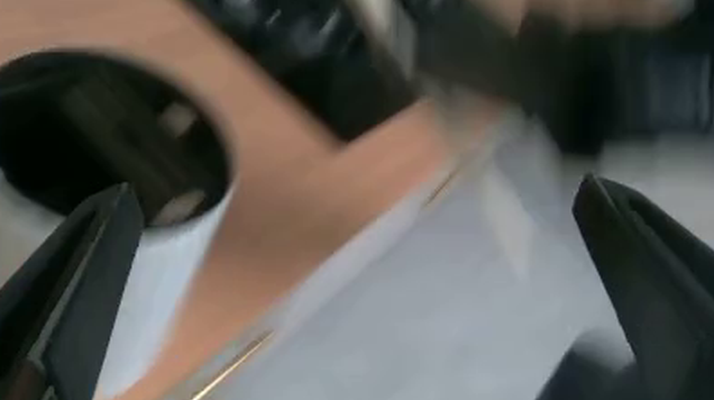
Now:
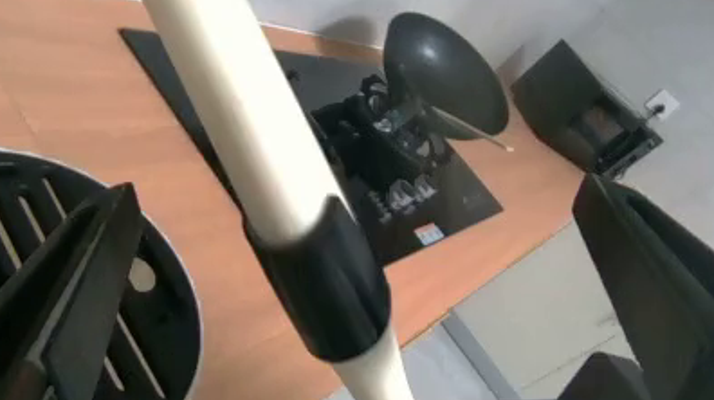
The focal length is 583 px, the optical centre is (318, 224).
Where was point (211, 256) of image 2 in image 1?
[260, 123]
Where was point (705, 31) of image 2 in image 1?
out of view
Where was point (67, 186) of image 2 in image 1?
[124, 65]
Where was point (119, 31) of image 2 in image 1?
out of view
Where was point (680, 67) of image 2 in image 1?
out of view
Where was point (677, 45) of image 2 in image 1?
out of view
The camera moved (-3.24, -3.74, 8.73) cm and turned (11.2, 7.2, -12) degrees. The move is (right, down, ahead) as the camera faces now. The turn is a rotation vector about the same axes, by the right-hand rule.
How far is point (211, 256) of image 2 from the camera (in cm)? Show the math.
In image 1: (260, 123)
Lens distortion: small
With the camera's turn undone = (260, 123) rotated by (-11.2, -7.2, 12) degrees = (197, 219)
Disparity in y = 219 - 256 = -37 px
Pixels from centre = 219 - 224 = -5 px
Depth = (focal length * move down - pixels from centre * move ahead) / disparity = (583 * (-3.74) - (-5) * 8.73) / (-37) = (-2180.42 - (-43.65)) / (-37) = -2136.77 / (-37) = 57.8 cm
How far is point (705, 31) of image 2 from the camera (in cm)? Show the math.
In image 1: out of view, so can't triangulate
Depth: about 150.4 cm
